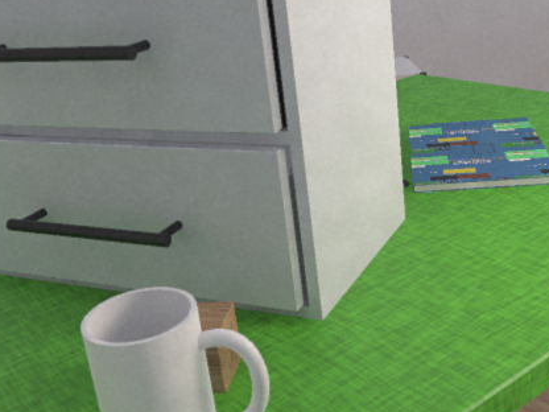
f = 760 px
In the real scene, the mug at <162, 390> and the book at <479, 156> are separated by 59 cm, point to point.
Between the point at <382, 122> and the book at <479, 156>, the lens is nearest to the point at <382, 122>.
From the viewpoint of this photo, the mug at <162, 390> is 43 cm away.
